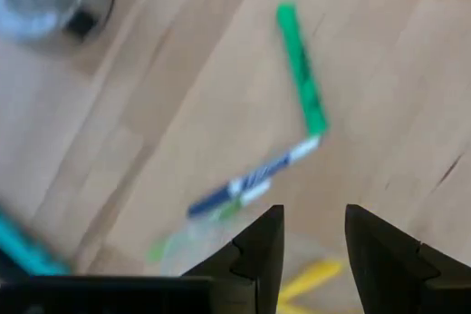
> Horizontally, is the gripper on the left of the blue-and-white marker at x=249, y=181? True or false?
False.
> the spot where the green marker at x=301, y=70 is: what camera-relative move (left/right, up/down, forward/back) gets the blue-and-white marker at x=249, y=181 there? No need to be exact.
48 millimeters right, then 102 millimeters up, then 14 millimeters back.
